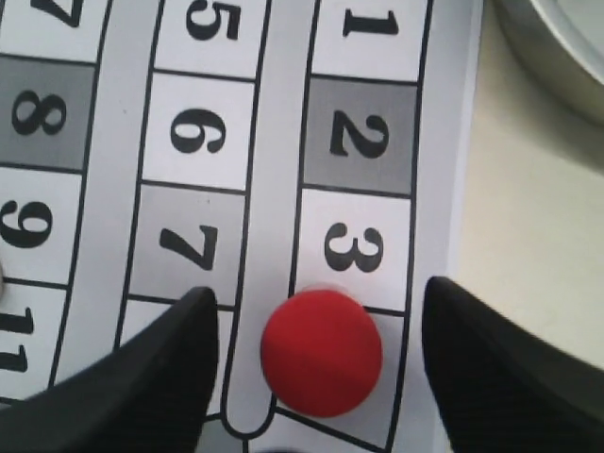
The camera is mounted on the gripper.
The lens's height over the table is 19 cm.
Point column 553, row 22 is 5 cm above the table.
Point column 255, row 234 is 0 cm above the table.
